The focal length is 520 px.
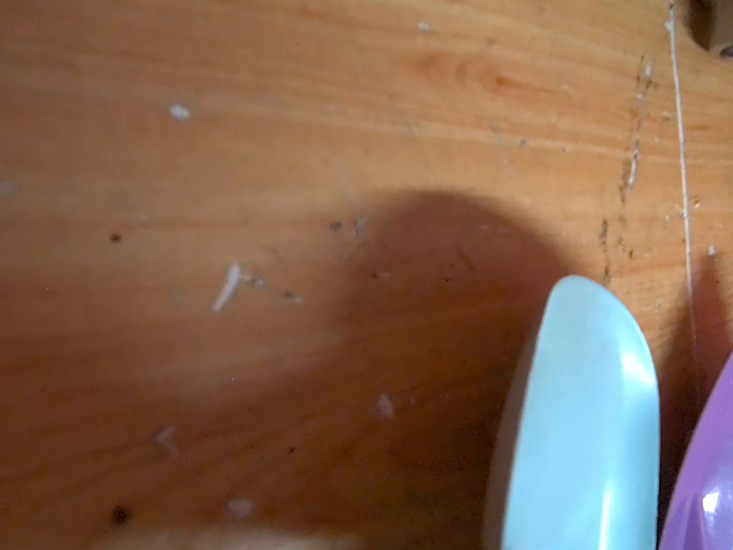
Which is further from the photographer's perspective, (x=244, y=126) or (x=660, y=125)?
(x=660, y=125)

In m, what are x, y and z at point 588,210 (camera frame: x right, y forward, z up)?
(0.054, 0.118, 0.015)

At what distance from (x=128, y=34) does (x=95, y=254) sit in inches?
1.05

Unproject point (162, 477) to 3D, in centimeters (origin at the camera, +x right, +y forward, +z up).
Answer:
(-2.7, 7.9, -2.7)

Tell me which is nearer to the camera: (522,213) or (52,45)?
(52,45)

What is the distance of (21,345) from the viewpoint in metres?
0.072

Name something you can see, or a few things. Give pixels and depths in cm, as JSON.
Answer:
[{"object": "blue shovel", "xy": [586, 438], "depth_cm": 10.9}]

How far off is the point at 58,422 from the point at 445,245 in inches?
2.48

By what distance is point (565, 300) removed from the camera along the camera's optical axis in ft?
0.337

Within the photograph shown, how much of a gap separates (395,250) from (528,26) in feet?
0.180

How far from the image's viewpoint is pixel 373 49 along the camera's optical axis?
0.301 feet

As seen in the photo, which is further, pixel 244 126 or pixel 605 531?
pixel 605 531

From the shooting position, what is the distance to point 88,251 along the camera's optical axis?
75 mm

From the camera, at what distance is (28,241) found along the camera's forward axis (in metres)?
0.073

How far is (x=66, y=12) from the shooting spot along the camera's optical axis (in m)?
0.074

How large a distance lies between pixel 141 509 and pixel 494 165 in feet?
0.264

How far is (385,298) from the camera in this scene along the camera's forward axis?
0.094 meters

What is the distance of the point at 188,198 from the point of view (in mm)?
80
